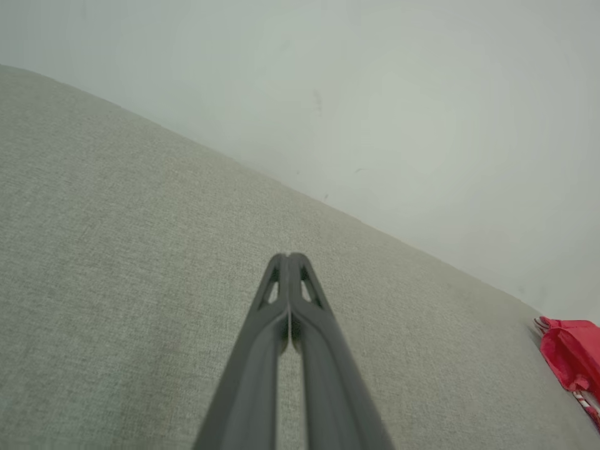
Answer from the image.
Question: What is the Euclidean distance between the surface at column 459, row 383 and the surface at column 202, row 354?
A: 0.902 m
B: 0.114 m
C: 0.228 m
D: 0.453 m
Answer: C

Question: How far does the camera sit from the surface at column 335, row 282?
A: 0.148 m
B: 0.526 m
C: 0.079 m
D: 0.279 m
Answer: D

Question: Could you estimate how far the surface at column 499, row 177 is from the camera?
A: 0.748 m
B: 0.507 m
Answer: A

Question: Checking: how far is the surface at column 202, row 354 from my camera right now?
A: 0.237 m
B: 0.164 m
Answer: B

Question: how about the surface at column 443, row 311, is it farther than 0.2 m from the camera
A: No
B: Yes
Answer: B

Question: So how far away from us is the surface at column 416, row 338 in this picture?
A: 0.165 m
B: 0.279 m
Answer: B

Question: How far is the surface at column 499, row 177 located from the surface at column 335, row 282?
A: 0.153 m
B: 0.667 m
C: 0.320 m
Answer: B

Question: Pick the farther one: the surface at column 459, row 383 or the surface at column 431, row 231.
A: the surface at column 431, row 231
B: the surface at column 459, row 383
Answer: A

